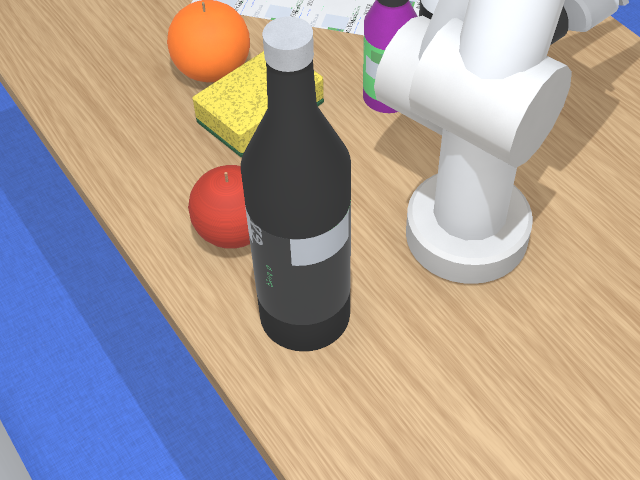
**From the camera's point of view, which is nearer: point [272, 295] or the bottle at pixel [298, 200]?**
The bottle at pixel [298, 200].

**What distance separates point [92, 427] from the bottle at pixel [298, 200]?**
~93.5cm.

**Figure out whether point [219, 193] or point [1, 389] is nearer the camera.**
Point [219, 193].

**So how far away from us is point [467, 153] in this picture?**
~72.8cm.

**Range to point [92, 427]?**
~145.4cm.

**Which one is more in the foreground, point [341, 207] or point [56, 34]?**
Point [341, 207].

